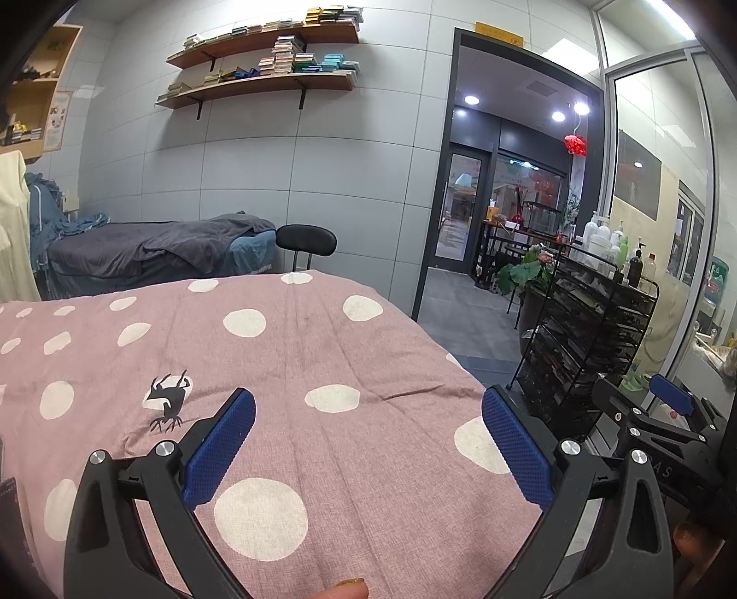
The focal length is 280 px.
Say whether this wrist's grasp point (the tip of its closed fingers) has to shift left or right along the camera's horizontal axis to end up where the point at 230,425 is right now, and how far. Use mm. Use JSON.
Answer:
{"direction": "left", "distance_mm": 51}

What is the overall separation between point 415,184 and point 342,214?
1.300 ft

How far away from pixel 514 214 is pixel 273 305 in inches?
184.09

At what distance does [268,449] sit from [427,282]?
12.193ft

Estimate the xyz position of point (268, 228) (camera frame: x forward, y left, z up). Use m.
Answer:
(1.217, 0.471, 0.377)

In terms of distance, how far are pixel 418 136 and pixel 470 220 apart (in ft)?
11.145

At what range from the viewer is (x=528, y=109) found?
113.55 inches

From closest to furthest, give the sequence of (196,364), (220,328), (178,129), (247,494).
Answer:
(247,494) < (196,364) < (220,328) < (178,129)

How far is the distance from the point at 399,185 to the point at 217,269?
0.921 metres

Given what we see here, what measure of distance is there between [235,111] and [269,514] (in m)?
1.752

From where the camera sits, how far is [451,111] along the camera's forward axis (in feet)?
3.635

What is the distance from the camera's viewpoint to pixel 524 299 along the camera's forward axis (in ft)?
7.024

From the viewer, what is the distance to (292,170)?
129.5 centimetres

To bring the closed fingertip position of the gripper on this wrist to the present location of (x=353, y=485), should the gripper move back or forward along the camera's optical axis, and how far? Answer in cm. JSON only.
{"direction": "forward", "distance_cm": 5.0}

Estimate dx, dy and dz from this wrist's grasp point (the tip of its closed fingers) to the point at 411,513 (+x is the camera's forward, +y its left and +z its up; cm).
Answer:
(2.7, -2.9, -10.7)

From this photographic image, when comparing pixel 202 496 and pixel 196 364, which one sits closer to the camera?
pixel 202 496

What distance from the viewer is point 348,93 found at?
3.661ft

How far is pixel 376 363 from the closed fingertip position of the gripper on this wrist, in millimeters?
247

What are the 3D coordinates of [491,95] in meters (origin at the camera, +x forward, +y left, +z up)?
(2.879, -1.719, 3.047)

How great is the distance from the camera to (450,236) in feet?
14.369

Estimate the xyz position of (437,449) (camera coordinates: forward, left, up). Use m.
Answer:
(0.215, -0.057, -0.118)

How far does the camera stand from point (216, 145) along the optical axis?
1.246m

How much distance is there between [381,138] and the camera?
1.203 m

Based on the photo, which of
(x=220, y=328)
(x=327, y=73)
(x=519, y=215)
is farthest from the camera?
(x=519, y=215)

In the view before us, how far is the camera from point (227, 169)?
4.268 feet

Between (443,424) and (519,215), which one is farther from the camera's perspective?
(519,215)

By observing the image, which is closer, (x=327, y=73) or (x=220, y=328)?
(x=220, y=328)
